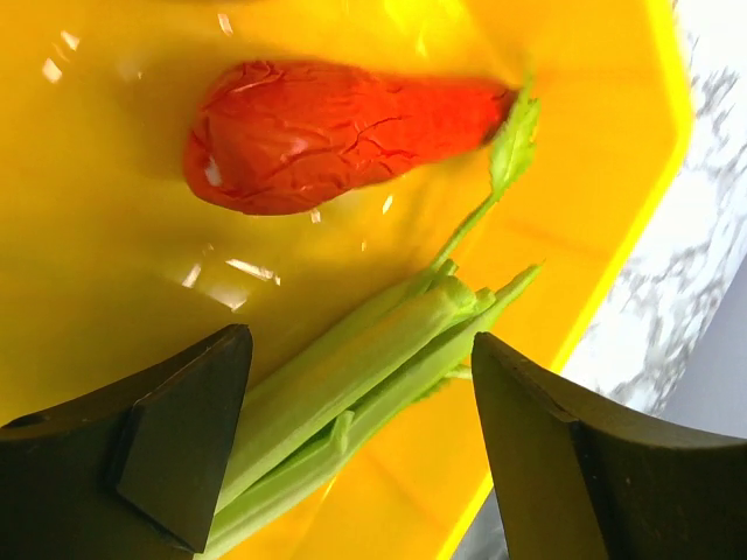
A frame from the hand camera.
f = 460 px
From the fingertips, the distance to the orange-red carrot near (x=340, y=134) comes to 3 in.
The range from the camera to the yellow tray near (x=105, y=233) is 5 in.
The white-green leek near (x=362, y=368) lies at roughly 6 in from the camera.
